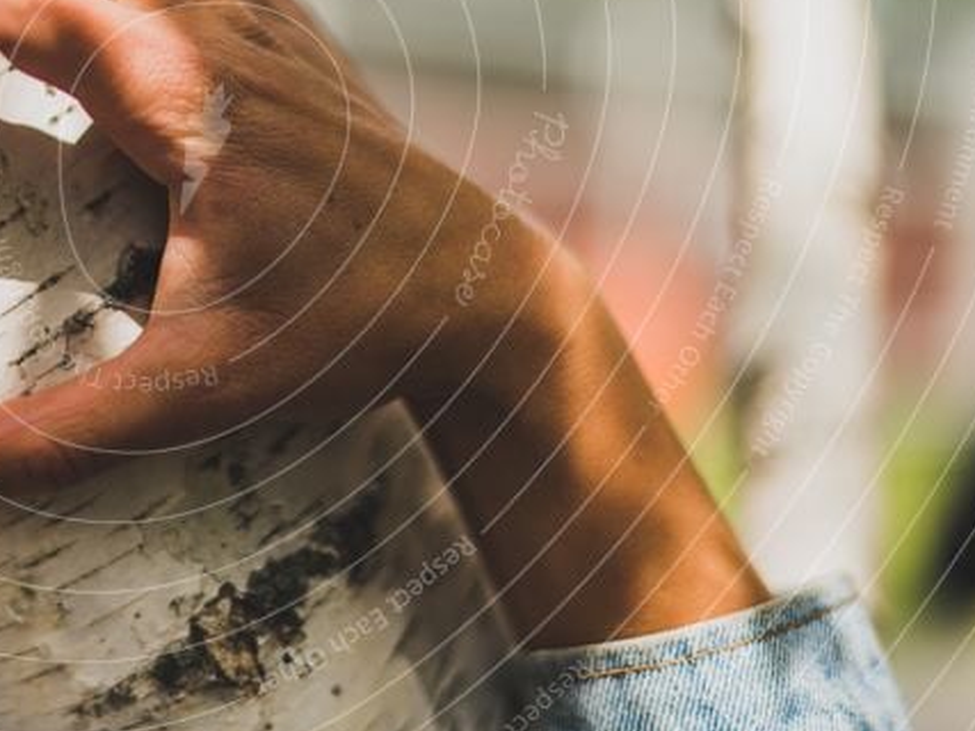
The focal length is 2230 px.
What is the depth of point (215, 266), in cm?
51.9
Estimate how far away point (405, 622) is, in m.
0.540
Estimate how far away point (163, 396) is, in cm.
51.4
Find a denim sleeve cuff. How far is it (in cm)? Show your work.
Pixel: (718, 693)
Opposite edges: (517, 707), (891, 679)
Apparent size = √((891 − 517)² + (707 − 679)²) = 375 px
Physical size ≈ 10.0 cm
Distance from the camera = focal length × physical size ÷ apparent size = 2230 × 10.0 ÷ 375 = 59.5 cm
